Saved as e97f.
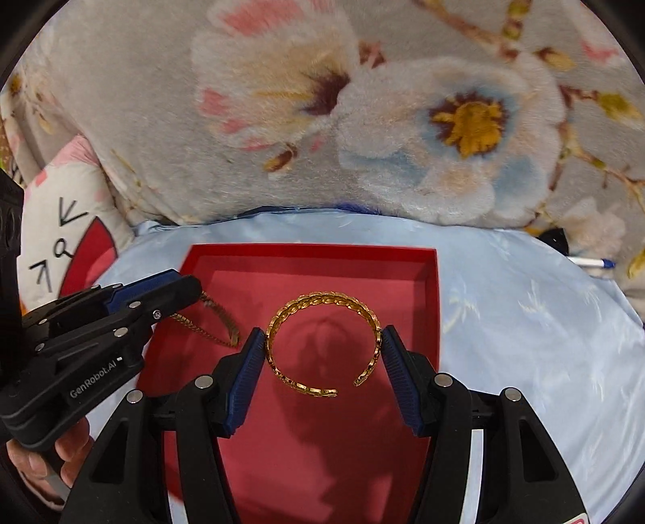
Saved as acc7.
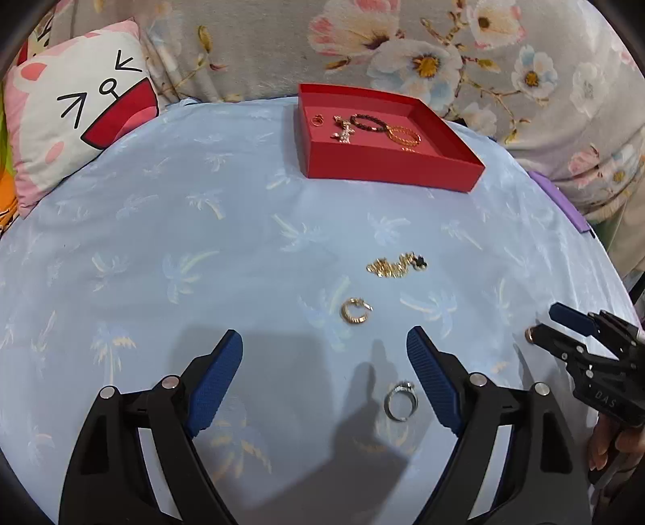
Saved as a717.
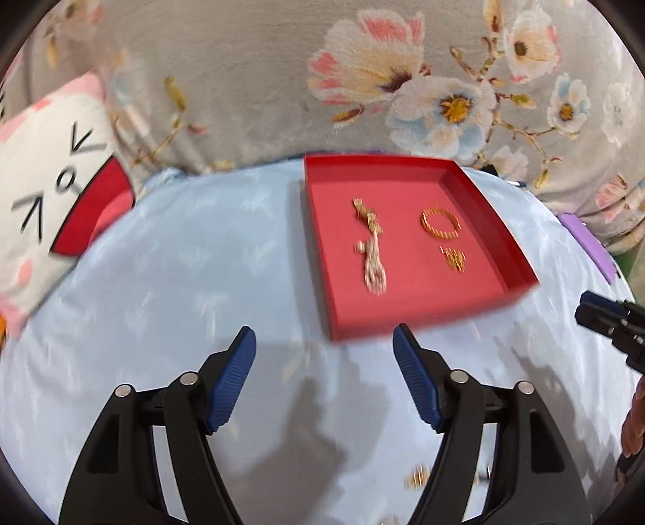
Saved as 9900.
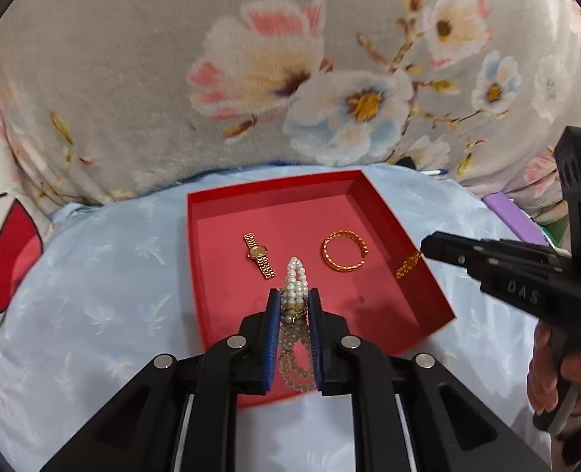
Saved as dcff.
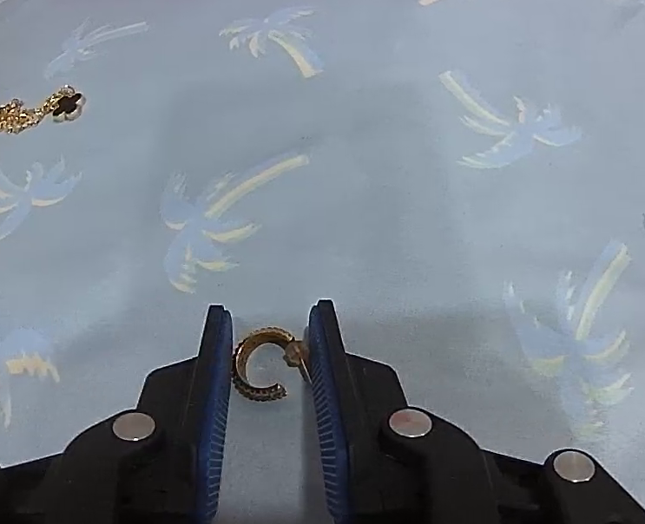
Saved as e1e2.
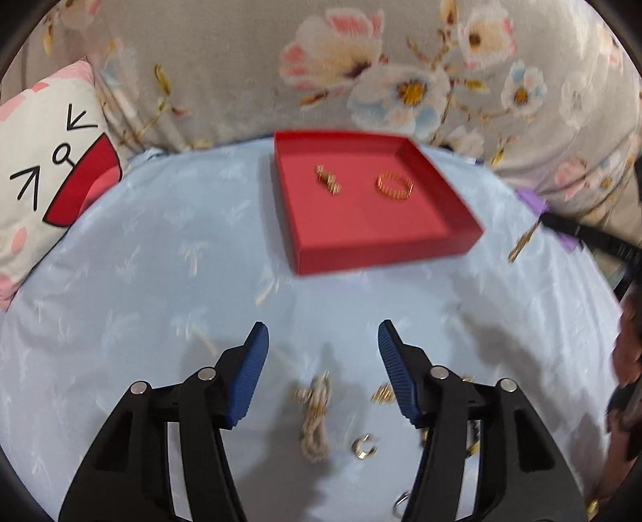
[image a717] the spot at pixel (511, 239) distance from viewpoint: 9.6 inches
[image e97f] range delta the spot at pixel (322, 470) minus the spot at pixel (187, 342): -3.3 inches
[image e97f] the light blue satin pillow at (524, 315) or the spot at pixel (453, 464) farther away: the light blue satin pillow at (524, 315)
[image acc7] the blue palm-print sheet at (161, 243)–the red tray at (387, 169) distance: 9.7 inches
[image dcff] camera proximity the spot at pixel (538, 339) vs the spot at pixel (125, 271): the spot at pixel (538, 339)
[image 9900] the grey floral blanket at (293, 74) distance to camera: 10.8 inches
